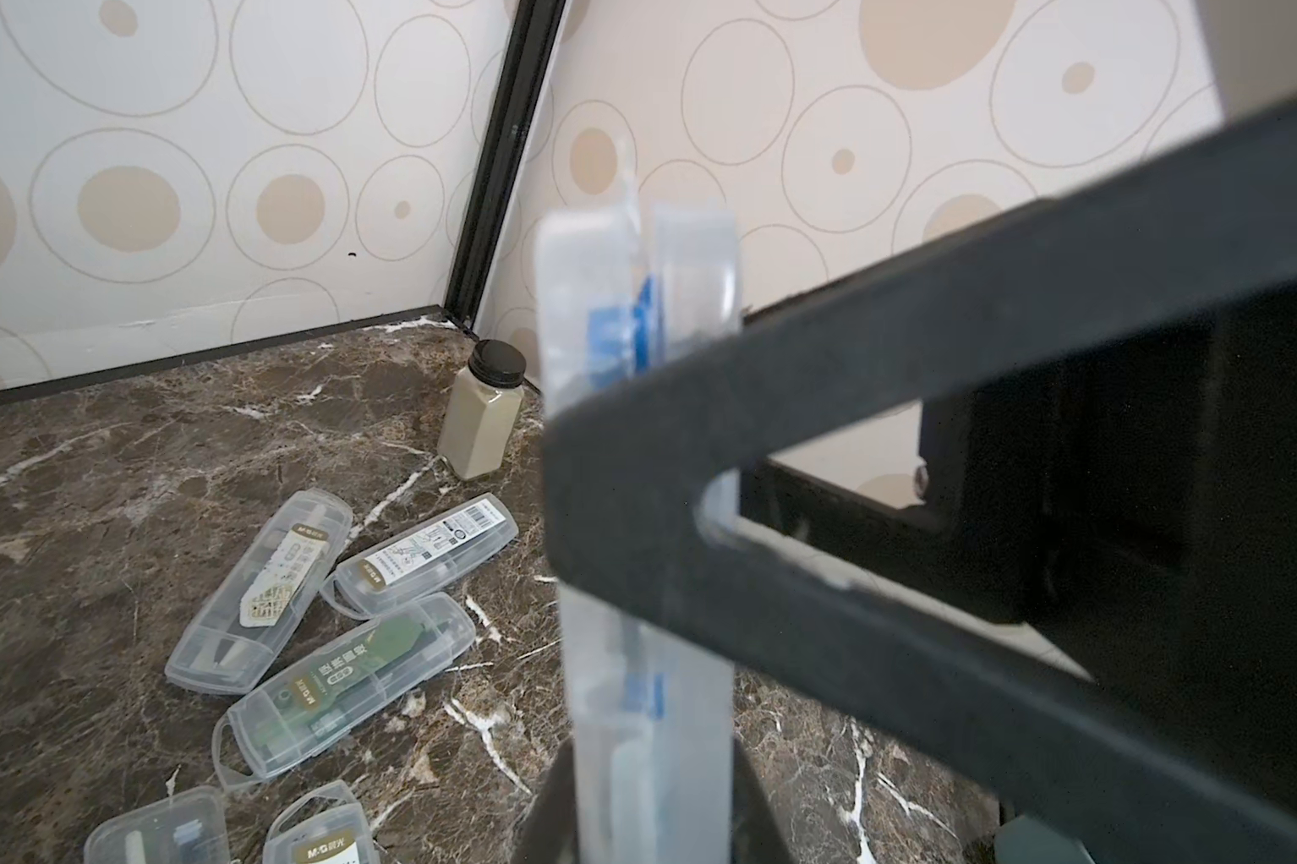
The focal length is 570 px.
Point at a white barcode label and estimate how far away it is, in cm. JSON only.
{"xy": [396, 560], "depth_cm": 37.2}
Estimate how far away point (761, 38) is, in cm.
47.3
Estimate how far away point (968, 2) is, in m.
0.405
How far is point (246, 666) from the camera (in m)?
0.295
